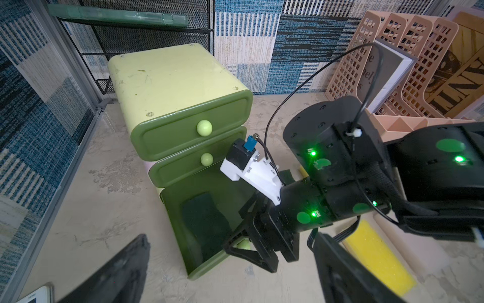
how far to the sponge seen at 365,245 from the fingertips
(Unit: cm) -> Estimated at 38.1 centimetres.
Is the drawer seen at 182,164 left or right of the robot hand? -> I'd say left.
What's the remaining forward stroke to the drawer seen at 182,164, in cm? -> The drawer seen at 182,164: 20.5 centimetres.
